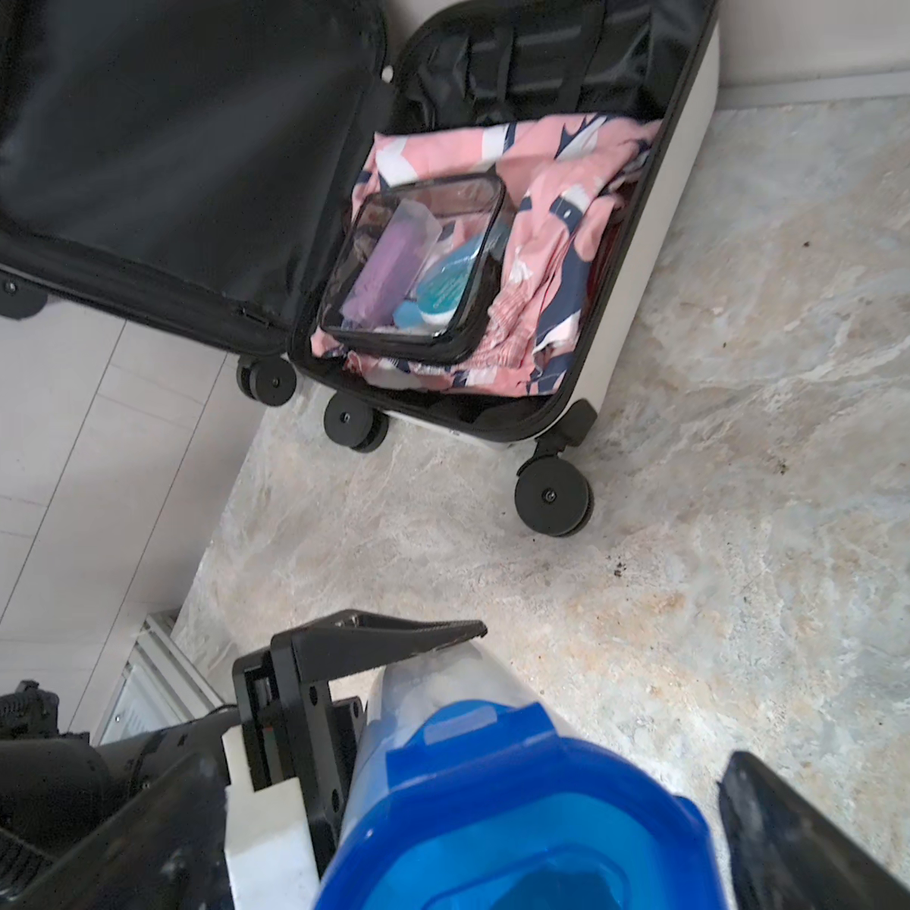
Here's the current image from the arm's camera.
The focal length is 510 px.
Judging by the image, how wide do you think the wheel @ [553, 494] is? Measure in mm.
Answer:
62 millimeters
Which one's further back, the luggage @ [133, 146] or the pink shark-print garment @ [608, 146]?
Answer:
the luggage
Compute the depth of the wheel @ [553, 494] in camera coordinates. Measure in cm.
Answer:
40.6 centimeters
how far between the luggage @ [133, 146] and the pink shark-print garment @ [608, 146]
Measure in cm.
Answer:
44.2 centimeters
